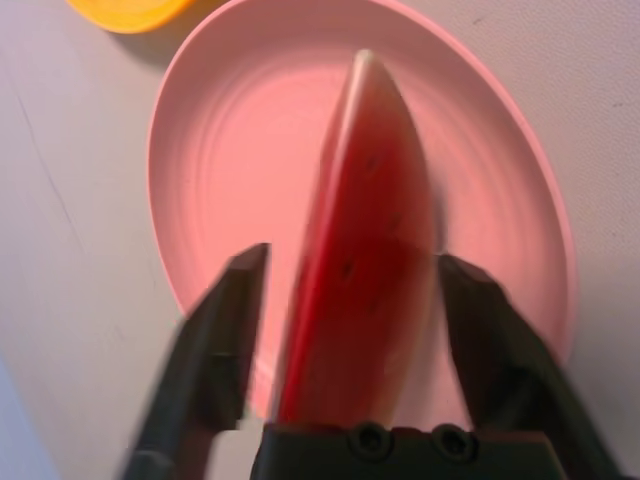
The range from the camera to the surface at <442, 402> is 15.6 centimetres.
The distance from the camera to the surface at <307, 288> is 8.5 centimetres.
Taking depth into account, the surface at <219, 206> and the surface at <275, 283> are 4.8 centimetres apart.
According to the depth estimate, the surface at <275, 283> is 19.0 centimetres from the camera.
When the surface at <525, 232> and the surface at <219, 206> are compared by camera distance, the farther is the surface at <219, 206>.
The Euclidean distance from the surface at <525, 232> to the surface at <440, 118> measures 4.3 centimetres.
